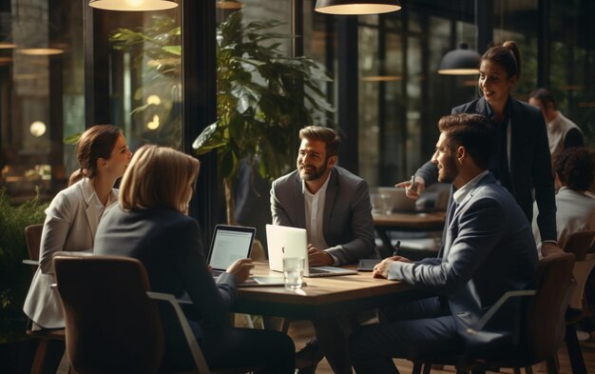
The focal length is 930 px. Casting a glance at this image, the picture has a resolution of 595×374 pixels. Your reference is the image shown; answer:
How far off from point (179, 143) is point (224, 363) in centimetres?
227

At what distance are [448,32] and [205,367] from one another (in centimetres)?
579

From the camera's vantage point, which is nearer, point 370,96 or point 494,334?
point 494,334

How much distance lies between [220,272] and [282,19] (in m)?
3.16

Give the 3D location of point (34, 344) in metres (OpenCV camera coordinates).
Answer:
(-1.30, 0.78, 4.57)

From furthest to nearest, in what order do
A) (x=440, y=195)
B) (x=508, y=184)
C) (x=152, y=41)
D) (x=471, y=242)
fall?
(x=440, y=195)
(x=152, y=41)
(x=508, y=184)
(x=471, y=242)

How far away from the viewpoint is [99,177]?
4.05 meters

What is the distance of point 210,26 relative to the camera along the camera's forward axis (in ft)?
17.3

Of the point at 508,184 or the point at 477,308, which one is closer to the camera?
the point at 477,308

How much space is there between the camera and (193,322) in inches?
128

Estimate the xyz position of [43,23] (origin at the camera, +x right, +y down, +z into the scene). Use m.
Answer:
(-1.35, -0.87, 4.91)

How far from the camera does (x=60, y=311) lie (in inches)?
153

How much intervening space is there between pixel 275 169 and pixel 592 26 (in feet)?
16.8

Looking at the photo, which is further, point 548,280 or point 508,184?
point 508,184

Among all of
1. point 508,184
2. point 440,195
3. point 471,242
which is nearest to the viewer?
point 471,242

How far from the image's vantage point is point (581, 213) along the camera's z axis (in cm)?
535

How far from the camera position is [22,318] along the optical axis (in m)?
4.59

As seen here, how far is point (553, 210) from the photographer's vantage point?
4.28m

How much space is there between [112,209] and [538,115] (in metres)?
2.11

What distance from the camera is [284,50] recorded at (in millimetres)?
6535

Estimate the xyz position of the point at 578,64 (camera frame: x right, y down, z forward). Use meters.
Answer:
(2.85, -1.25, 9.41)

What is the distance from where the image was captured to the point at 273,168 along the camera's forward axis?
5.67m

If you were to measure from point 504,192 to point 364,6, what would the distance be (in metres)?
1.41
